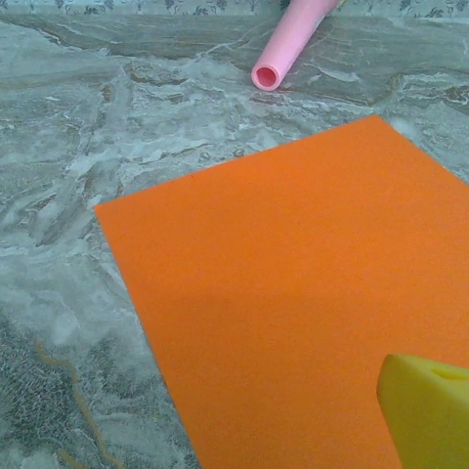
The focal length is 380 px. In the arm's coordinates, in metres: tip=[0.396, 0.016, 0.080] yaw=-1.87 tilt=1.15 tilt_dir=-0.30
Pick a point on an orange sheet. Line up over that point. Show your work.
Orange sheet: pixel (289, 264)
Going straight down, the gripper lands at: (186, 440)
Gap right in the picture ≈ 0.050 m
Gap up in the picture ≈ 0.077 m
Picture right, in the arm's axes = (cos(yaw), sin(yaw)) = (cos(-1.87), sin(-1.87)) = (-0.295, -0.956)
Picture up, in the arm's axes = (-sin(yaw), cos(yaw)) = (0.956, -0.295)
Move = gap right × picture right + gap up × picture up = 0.050 × (-0.295, -0.956) + 0.077 × (0.956, -0.295) = (0.059, -0.071) m
Goal = tip + move = (0.396, 0.016) + (0.059, -0.071) = (0.455, -0.055) m
Distance to move = √(0.059² + (-0.071)²) = 0.092 m
Already lined up (within 0.02 m)? 0.092 ≥ 0.02, so no
